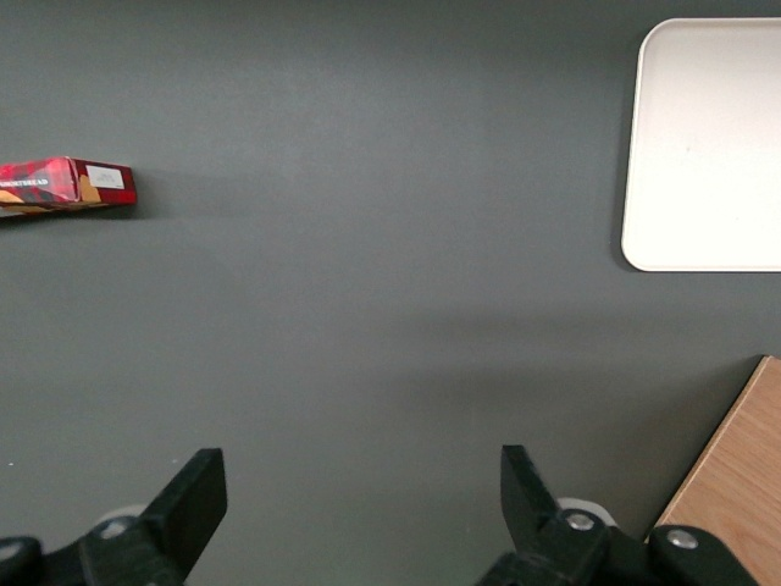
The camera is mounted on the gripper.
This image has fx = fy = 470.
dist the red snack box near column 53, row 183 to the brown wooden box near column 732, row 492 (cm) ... 76.2
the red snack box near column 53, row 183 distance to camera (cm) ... 44.3
